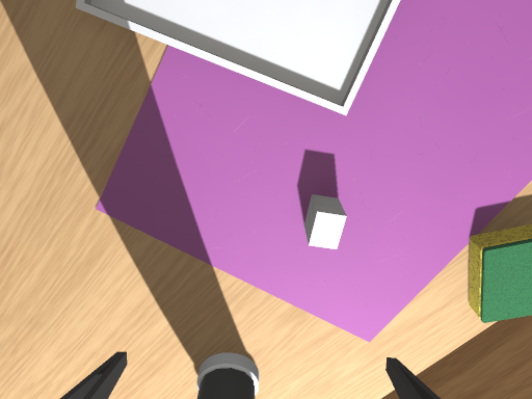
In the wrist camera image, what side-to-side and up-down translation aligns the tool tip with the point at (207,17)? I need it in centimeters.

left: 5; up: 19

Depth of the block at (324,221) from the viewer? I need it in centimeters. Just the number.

34

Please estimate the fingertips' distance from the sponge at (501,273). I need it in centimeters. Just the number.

38

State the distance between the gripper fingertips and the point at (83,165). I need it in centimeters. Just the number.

33

